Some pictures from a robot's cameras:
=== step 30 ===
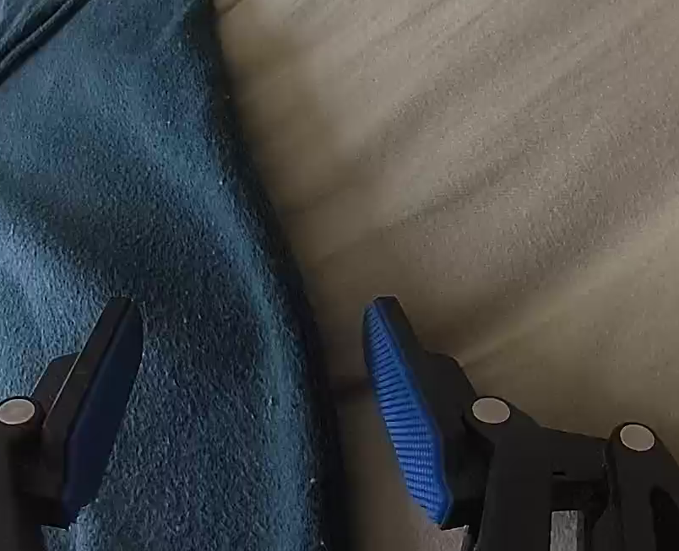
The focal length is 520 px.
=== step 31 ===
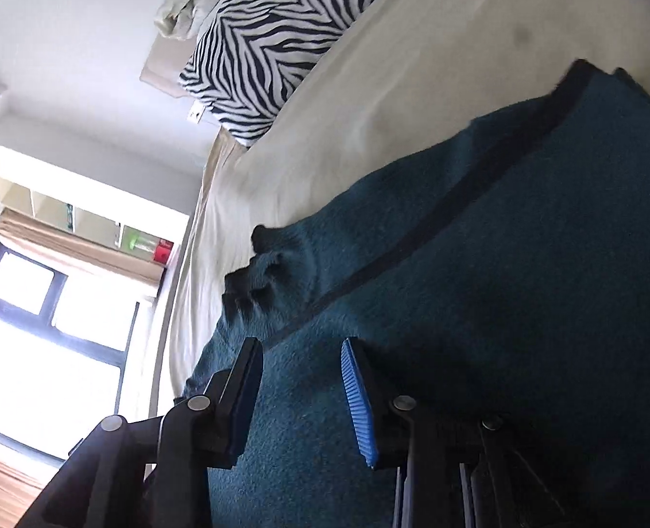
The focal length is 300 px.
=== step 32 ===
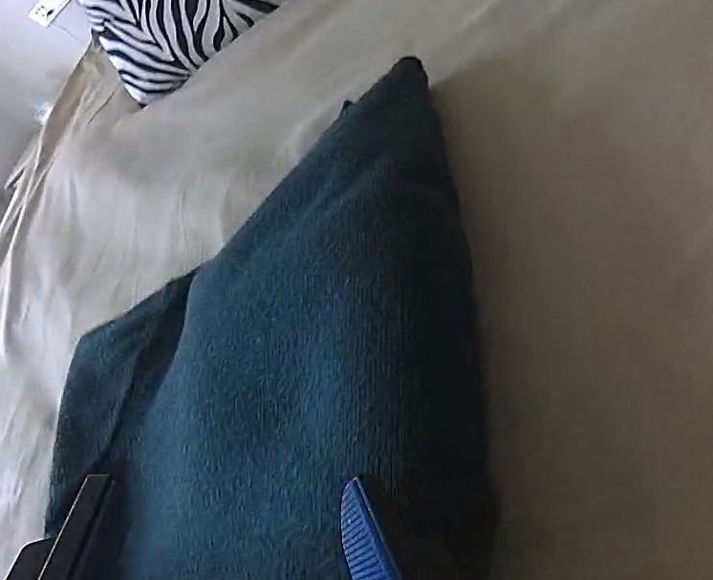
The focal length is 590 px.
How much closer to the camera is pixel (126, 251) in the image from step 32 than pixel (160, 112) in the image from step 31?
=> 100.8 cm
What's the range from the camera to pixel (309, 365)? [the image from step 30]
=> 12.2 cm
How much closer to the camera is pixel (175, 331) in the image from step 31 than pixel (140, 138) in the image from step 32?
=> 8.0 cm
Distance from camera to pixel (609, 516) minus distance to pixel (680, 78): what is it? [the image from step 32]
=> -5.8 cm
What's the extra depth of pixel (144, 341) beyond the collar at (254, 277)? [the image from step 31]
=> 164.6 cm
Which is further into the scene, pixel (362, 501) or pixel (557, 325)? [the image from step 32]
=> pixel (557, 325)
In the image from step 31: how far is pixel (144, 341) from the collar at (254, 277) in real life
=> 215.2 cm
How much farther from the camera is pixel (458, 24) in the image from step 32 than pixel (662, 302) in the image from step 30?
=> 21.7 cm
